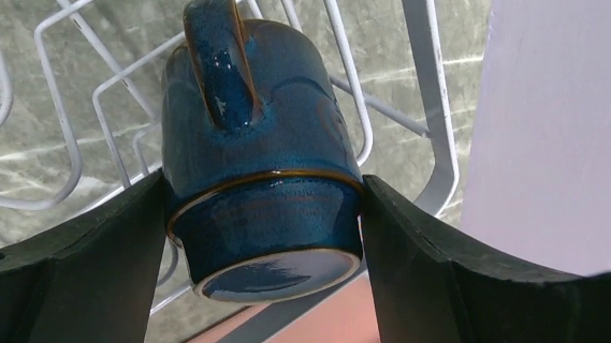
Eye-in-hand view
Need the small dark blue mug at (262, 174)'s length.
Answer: about 92 mm
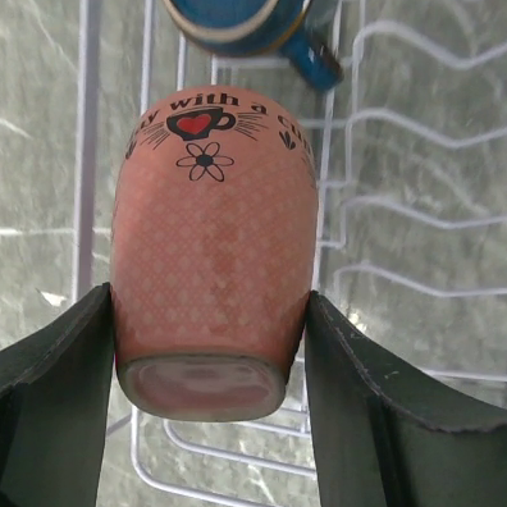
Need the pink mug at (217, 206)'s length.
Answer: about 99 mm
